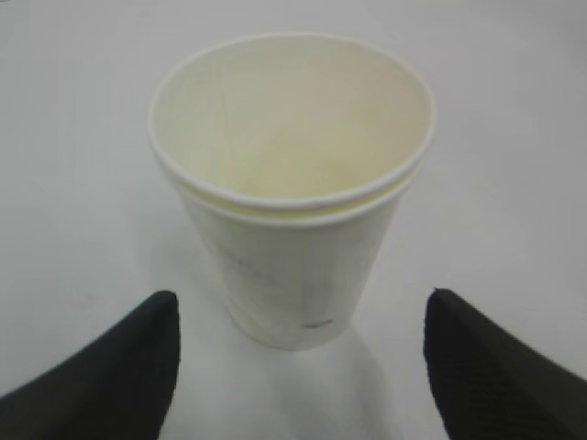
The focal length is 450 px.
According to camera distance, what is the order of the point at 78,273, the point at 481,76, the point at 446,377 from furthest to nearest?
1. the point at 481,76
2. the point at 78,273
3. the point at 446,377

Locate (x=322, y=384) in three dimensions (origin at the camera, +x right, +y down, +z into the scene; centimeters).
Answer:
(0.9, 5.8, 14.7)

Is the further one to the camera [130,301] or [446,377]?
[130,301]

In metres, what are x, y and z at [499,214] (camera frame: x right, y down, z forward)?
(0.090, 0.004, 0.198)

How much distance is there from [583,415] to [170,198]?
175 millimetres

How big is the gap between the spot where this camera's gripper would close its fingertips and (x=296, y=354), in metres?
0.04

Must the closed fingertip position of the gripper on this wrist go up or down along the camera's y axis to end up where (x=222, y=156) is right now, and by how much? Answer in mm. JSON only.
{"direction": "up", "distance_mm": 48}

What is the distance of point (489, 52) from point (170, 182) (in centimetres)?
22.4

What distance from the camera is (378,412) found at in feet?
0.46

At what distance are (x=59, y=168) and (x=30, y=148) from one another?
2.5cm

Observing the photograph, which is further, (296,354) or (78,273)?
(78,273)

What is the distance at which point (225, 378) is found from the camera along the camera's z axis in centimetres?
14.8

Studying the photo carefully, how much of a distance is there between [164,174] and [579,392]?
0.609 ft

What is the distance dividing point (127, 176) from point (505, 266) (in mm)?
171

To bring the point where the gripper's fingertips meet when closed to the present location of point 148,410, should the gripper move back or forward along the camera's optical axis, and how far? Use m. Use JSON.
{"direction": "back", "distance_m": 0.021}

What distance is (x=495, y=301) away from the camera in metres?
0.17

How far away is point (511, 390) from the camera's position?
0.08 m

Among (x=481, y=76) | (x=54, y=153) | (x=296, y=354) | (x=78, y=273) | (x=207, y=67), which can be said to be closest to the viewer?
(x=207, y=67)

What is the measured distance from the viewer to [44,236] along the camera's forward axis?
0.624 feet

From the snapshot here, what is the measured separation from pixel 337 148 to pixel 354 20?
0.682 feet

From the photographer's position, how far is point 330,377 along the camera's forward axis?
148mm

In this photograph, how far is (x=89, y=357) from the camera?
0.281ft

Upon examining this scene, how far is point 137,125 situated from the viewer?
0.24m

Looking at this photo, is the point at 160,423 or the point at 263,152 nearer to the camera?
the point at 160,423

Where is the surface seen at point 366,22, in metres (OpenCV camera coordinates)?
(0.053, -0.133, 0.331)

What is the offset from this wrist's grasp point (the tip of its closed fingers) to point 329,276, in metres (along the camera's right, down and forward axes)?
(0.007, -0.013, 0.000)

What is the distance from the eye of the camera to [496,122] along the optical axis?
0.25 m
